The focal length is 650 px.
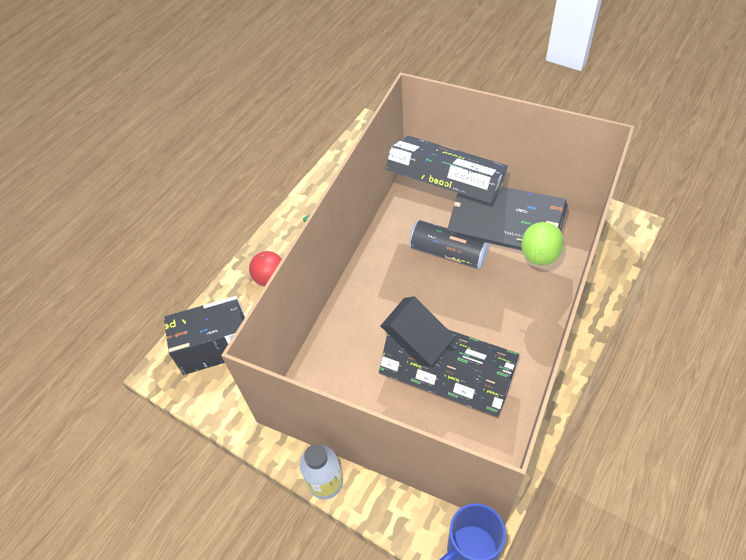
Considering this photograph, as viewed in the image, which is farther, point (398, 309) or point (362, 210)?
point (362, 210)

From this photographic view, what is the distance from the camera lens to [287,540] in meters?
1.823

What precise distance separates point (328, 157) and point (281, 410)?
60.8 cm

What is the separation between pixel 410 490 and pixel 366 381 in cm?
18.5

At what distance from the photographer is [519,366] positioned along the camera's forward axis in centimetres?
104.4

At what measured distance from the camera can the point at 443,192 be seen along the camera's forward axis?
1.264 metres

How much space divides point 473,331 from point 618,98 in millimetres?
2075

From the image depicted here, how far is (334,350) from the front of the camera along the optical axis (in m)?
1.081

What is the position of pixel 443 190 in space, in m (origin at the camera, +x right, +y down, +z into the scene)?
(0.136, -0.173, 1.267)

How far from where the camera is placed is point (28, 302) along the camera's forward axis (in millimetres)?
2350

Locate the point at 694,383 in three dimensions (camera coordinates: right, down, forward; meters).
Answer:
(0.990, 0.320, 2.011)

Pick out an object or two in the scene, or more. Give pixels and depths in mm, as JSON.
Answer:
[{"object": "can", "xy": [447, 244], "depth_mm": 1132}, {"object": "bottle", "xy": [321, 472], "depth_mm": 877}]

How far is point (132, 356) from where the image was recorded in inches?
86.38

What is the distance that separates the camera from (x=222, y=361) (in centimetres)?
107.8

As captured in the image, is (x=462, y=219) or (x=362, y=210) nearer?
(x=462, y=219)

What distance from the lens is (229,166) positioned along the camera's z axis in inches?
105.40

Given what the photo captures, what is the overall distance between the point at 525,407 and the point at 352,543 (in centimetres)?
100.8

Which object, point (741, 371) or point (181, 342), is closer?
point (181, 342)
